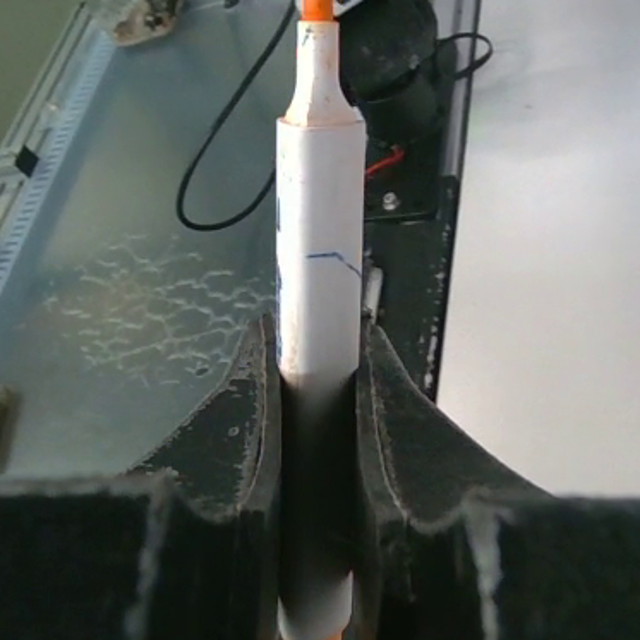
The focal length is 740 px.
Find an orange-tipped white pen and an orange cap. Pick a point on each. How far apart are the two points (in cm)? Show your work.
Orange-tipped white pen: at (318, 129), depth ~ 10.0 cm
Orange cap: at (318, 2), depth ~ 10.0 cm
Difference in the image plane ~ 1.7 cm
Depth difference = 10.0 - 10.0 = 0.0 cm
Straight-line distance = sqrt(difference in the image plane**2 + depth difference**2) = sqrt(1.7**2 + 0.0**2) = 1.7 cm
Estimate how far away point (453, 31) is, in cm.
69.3
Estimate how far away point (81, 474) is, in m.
0.575
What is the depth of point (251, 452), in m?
0.083
